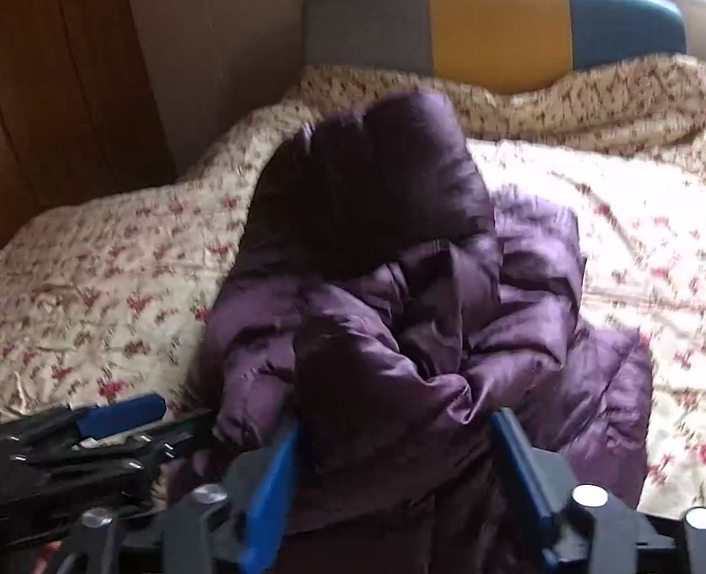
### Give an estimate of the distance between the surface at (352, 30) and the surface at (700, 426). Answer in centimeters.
Roughly 115.6 cm

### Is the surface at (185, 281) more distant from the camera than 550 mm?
No

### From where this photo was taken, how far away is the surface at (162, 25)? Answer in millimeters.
Roughly 1333 mm

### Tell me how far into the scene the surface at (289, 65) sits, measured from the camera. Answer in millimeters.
Roughly 1348 mm

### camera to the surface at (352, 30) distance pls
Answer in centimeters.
Roughly 97.2 cm

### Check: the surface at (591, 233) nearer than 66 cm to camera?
Yes

